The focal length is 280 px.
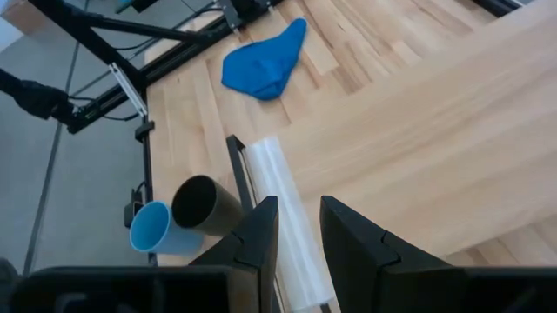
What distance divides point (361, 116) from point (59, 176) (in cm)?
273.3

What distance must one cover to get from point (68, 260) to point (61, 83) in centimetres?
226.1

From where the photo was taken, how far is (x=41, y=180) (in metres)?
2.387

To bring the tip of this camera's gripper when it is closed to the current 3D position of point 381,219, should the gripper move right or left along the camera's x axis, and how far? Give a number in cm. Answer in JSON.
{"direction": "right", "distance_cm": 8.7}

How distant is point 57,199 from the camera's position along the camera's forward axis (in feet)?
7.119

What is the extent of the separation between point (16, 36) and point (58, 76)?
6.376 ft

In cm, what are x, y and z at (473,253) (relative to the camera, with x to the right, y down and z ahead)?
(24.1, 11.6, 34.2)

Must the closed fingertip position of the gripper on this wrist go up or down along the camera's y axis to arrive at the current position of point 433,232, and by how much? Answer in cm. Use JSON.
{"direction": "down", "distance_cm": 4.5}

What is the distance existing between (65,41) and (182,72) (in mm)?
4059

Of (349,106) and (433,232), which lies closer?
(433,232)

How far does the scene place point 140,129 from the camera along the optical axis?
0.716 meters

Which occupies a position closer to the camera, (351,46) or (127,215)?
(127,215)

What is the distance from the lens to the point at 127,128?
2.252m

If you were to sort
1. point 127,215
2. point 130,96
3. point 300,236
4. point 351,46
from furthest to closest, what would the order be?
point 130,96 > point 351,46 > point 127,215 > point 300,236

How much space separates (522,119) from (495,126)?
0.021 m

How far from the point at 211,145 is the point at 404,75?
0.403 metres

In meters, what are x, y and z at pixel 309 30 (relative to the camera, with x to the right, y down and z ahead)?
(0.077, -0.294, 0.646)

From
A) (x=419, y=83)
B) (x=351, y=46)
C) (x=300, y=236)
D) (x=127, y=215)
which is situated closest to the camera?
(x=300, y=236)

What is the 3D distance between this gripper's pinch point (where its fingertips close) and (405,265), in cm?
5.4

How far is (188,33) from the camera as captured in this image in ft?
2.445

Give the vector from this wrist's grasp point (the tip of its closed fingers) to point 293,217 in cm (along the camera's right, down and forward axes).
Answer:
(0.8, 4.3, 18.6)

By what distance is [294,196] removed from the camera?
305 millimetres

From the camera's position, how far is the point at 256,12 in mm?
740

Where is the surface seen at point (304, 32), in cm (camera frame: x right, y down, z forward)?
(6.5, -28.8, 64.2)

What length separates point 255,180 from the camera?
1.095ft

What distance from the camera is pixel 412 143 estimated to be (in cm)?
28.0

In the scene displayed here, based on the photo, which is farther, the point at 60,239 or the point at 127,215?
the point at 60,239
